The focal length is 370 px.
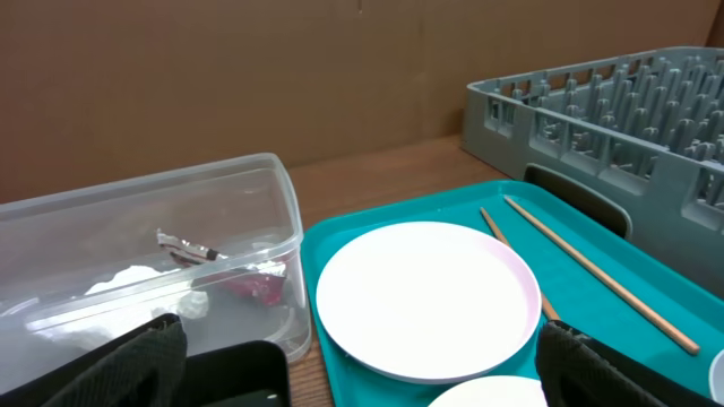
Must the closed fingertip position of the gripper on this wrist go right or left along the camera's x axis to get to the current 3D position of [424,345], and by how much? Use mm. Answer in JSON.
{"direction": "right", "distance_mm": 48}

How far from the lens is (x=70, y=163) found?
0.520m

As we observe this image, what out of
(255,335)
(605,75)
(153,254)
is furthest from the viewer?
(605,75)

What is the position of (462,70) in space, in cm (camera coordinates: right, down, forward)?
(16.9, -23.1, 62.9)

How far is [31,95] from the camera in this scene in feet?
1.546

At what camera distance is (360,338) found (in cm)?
29.2

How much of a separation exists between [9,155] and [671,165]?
2.541 ft

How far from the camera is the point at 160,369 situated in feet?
0.275

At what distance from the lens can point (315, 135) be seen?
1.970 ft

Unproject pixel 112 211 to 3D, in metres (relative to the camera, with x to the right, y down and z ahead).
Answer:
(-0.249, 0.007, 0.361)

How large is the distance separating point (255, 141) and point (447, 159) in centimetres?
30.7

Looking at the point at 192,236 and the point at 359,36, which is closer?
the point at 192,236

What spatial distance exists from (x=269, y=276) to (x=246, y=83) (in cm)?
38.4

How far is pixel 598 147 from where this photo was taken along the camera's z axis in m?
0.391

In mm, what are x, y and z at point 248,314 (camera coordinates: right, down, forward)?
(-79, 76, 251)

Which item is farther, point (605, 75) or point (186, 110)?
point (605, 75)

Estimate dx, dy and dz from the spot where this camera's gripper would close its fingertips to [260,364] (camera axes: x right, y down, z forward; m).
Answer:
(-0.071, 0.077, 0.158)

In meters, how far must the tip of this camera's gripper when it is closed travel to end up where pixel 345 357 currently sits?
0.204

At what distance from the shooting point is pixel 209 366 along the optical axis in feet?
0.812

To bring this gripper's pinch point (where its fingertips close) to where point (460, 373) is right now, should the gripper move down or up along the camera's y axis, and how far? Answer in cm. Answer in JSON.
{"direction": "down", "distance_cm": 8.0}

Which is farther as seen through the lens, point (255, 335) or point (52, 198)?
point (52, 198)

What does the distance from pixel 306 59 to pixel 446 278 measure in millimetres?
385

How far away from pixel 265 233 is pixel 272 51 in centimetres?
27.4

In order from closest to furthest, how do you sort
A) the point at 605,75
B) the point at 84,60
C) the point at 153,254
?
the point at 153,254 → the point at 84,60 → the point at 605,75

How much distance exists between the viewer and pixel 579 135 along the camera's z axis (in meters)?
0.412

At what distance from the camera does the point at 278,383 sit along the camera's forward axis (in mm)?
256

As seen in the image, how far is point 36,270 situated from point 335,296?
304 mm
